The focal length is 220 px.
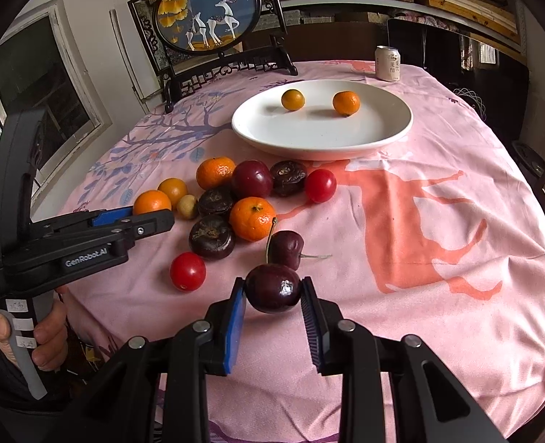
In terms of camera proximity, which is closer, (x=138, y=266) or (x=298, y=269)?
(x=298, y=269)

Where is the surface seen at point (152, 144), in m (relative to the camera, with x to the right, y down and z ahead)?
(-0.252, -0.164, 0.403)

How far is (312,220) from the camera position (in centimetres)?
19.6

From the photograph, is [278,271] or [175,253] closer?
[278,271]

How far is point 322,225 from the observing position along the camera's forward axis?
190 millimetres

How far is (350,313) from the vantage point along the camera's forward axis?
0.122 metres

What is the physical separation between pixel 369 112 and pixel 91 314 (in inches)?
16.99

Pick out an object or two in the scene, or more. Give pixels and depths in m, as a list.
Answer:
- dark cherry (273,288): 0.105 m
- drink can (387,63): 0.379 m
- red tomato (187,271): 0.157 m

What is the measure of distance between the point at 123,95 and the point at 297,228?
5.250 feet

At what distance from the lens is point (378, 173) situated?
0.215 m

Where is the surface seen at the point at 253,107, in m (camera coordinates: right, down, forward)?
(-0.031, -0.187, 0.333)

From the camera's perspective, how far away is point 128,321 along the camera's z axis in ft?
0.478

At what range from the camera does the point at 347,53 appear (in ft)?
2.973

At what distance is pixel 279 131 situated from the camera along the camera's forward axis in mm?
297

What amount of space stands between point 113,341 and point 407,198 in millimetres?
296

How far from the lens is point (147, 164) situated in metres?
0.341

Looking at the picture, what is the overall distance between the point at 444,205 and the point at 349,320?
17.4 centimetres

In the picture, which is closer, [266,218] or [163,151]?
[266,218]
